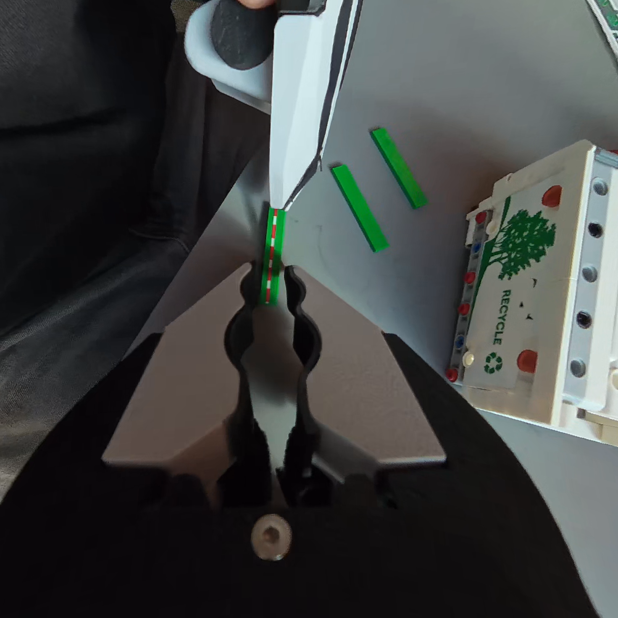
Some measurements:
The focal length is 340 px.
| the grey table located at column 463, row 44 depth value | 22.4 cm |
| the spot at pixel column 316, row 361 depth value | 8.7 cm |
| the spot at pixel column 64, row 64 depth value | 16.0 cm |
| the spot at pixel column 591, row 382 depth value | 11.9 cm |
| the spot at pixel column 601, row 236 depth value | 12.7 cm |
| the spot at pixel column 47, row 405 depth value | 24.5 cm |
